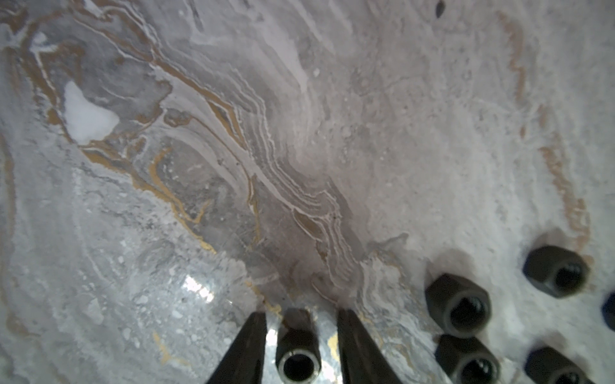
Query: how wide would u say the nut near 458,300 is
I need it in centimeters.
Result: 2.2 centimeters
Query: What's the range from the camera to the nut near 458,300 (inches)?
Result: 3.4 inches
